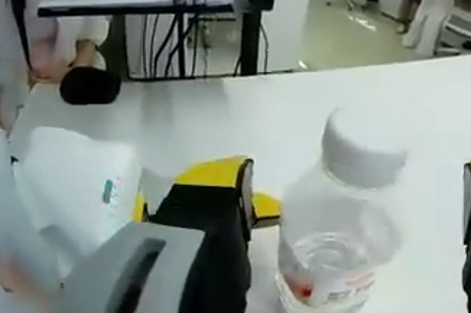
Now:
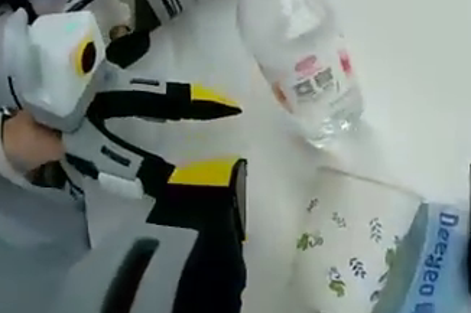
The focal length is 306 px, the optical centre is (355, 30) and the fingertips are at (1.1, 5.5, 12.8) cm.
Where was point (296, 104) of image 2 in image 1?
[320, 302]
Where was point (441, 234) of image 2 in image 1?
out of view
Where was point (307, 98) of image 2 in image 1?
[335, 301]
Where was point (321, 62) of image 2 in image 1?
[371, 278]
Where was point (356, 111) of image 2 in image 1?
[356, 307]
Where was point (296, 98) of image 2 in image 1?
[325, 299]
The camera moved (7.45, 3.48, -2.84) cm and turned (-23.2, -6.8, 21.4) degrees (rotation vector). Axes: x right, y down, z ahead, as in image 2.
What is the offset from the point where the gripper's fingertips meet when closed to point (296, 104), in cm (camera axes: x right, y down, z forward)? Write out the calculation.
In image 1: (320, 302)
Lens distortion: too large to triangulate
Depth ~ 17.8 cm
Right of the camera ~ -3.5 cm
Down from the camera ~ 4.5 cm
Offset = (right, down, depth) - fingertips = (-3.5, 4.5, 17.8) - (1.1, 5.5, 12.8) = (-4.6, -1.0, 5.0) cm
Is that point where the fingertips would close? no
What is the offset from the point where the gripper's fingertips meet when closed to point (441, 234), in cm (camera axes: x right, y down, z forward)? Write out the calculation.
In image 1: out of view, so can't triangulate
Depth ~ 14.8 cm
Right of the camera ~ 5.1 cm
Down from the camera ~ 12.2 cm
Offset = (right, down, depth) - fingertips = (5.1, 12.2, 14.8) - (1.1, 5.5, 12.8) = (4.0, 6.7, 2.0) cm
Is that point where the fingertips would close? no
